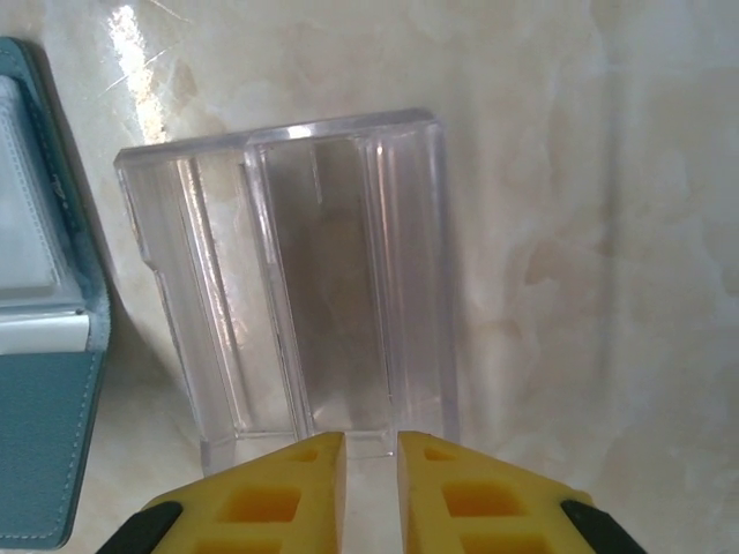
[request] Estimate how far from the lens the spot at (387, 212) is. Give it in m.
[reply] 0.134 meters.
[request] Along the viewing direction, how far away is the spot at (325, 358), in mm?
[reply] 153 millimeters.
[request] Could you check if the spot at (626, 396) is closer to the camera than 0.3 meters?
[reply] Yes.
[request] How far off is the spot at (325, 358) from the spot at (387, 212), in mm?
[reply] 54 millimeters.
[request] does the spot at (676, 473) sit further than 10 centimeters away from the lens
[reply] Yes.
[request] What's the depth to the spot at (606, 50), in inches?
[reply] 4.5 inches.
